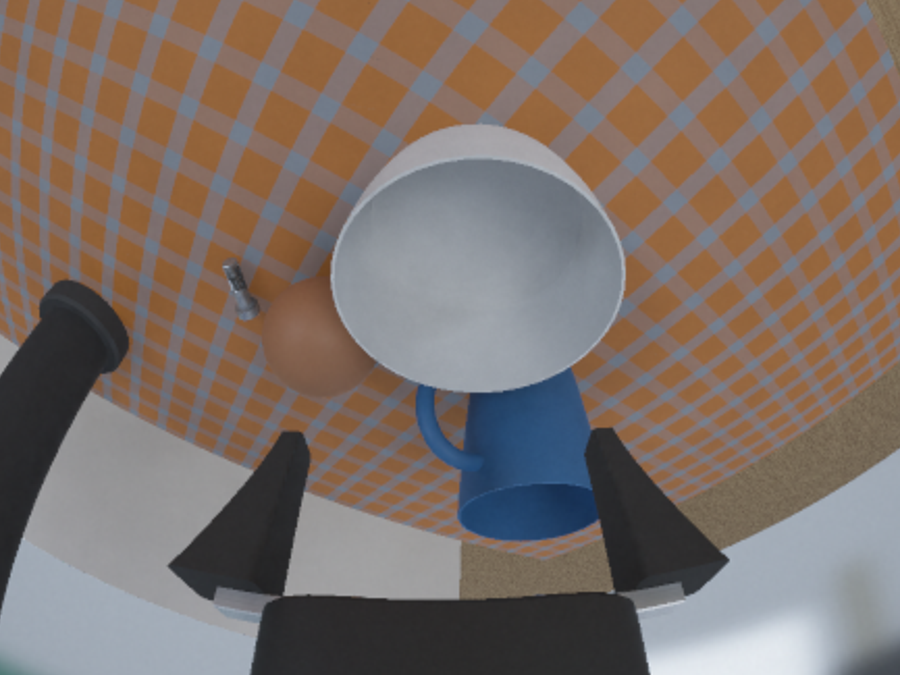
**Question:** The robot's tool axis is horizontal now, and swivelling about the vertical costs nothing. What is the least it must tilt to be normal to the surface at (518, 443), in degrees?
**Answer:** 3°

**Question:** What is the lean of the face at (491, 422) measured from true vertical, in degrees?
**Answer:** 4°

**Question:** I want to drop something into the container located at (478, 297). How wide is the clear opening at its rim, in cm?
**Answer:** 12.0 cm

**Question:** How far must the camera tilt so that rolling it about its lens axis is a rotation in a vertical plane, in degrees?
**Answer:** 46°

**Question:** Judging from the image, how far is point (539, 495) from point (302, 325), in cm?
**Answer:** 18.8 cm

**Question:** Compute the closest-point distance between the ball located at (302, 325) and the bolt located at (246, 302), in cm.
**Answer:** 2.2 cm

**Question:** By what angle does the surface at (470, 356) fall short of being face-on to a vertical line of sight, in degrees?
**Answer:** 86°

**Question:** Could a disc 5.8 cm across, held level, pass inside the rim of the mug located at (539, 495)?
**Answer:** yes

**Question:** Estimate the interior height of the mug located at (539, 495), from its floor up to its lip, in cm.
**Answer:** 9.8 cm

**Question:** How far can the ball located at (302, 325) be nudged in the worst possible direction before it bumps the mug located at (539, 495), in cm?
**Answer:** 2.6 cm

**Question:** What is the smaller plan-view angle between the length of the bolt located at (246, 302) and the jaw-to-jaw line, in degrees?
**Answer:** 88°

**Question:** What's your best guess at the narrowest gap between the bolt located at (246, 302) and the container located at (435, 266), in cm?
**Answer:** 8.0 cm

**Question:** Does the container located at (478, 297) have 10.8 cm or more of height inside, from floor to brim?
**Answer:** no

